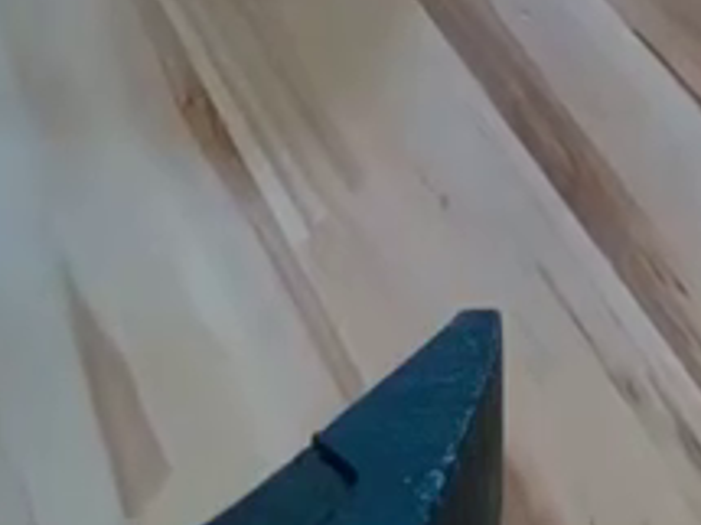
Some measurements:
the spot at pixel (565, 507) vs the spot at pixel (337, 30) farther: spot at pixel (337, 30)
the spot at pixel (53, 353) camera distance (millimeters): 454
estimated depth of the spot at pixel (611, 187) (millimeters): 270
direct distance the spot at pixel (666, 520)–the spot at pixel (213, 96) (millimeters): 222
